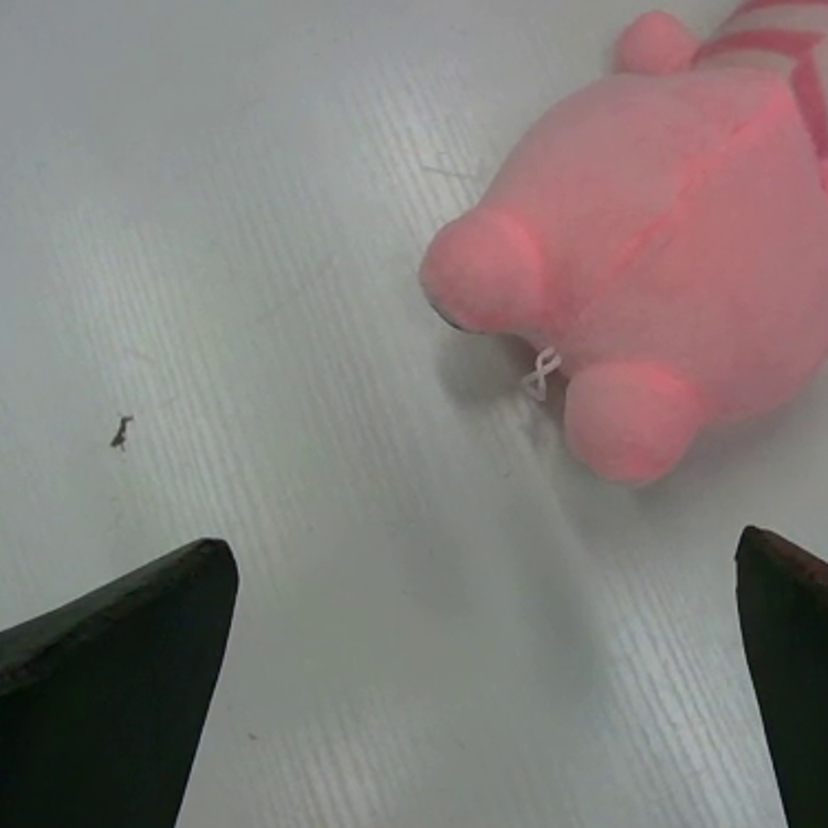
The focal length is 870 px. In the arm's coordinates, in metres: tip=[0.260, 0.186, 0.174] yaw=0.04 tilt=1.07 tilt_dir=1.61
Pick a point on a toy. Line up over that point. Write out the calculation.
Toy: at (672, 232)
Going straight down, the gripper lands at: (494, 587)
Offset right in the image ≈ 0.050 m
Offset up in the image ≈ 0.091 m
Image right, in the arm's axes = (cos(yaw), sin(yaw)) = (cos(0.04), sin(0.04)) = (0.999, 0.040)
Image up, in the arm's axes = (-sin(yaw), cos(yaw)) = (-0.040, 0.999)
Move = offset right × image right + offset up × image up = 0.050 × (0.999, 0.040) + 0.091 × (-0.040, 0.999) = (0.046, 0.093) m
Goal = tip + move = (0.260, 0.186) + (0.046, 0.093) = (0.306, 0.279) m
Length of the move = √(0.046² + 0.093²) = 0.104 m
Lined up to begin with (within 0.02 m)? 0.104 ≥ 0.02, so no
